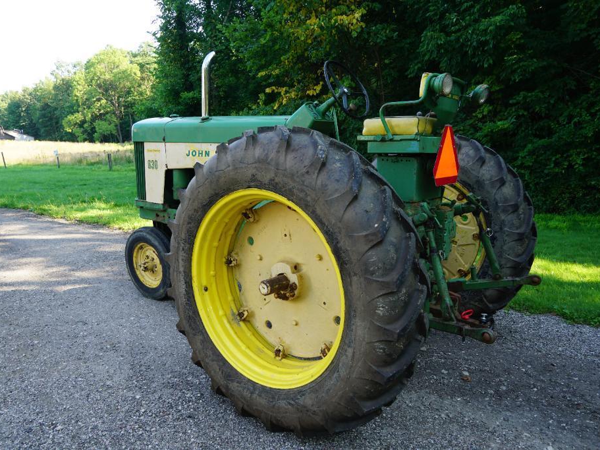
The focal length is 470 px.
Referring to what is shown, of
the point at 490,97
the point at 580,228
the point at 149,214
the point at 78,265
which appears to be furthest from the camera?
the point at 490,97

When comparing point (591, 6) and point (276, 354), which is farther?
point (591, 6)

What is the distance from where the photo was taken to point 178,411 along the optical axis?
2.48m

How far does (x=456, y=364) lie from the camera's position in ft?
9.91

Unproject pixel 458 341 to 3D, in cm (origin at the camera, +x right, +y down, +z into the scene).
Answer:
(113, 83, 336)

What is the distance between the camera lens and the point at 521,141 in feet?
29.6

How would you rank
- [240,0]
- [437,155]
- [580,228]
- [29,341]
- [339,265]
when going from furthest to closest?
[240,0] > [580,228] > [29,341] > [437,155] > [339,265]

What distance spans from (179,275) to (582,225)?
24.6 feet

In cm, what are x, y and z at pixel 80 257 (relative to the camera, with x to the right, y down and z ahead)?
(-275, 41, 583)

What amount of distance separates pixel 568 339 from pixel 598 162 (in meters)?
6.33

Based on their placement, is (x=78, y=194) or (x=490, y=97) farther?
(x=78, y=194)

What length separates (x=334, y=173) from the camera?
6.33 ft

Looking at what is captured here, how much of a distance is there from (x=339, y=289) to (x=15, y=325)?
2938mm

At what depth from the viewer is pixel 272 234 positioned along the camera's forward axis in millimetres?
2496

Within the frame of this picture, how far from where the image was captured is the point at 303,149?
2016 mm

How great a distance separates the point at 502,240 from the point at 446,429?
1390mm

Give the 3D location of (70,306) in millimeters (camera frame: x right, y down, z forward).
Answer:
(-2042, 722, 4137)

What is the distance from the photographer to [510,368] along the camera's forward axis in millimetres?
2984

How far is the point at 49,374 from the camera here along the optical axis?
2884 mm

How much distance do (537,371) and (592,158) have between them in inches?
272

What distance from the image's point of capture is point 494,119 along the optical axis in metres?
9.36

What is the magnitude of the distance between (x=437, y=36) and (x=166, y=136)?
652 cm

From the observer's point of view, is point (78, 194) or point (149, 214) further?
point (78, 194)
